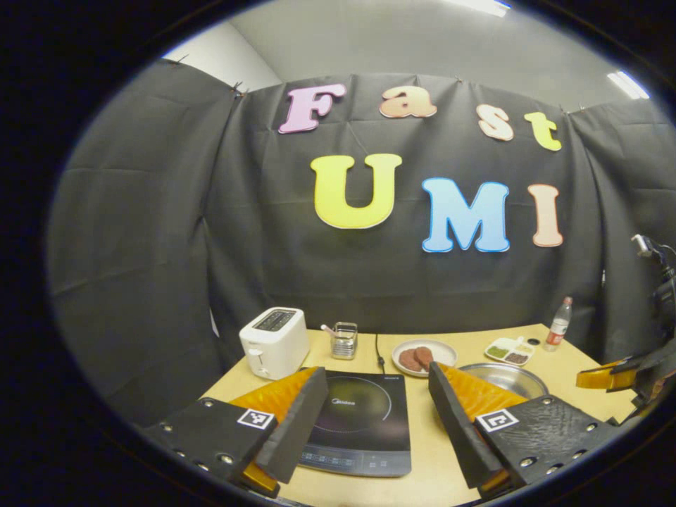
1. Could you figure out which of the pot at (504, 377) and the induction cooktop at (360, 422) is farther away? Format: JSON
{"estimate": "pot"}
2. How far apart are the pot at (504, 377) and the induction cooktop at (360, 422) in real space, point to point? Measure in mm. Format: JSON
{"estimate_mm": 426}
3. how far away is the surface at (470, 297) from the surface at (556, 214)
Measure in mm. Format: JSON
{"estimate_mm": 607}
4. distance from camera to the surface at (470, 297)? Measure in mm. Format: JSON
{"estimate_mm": 734}
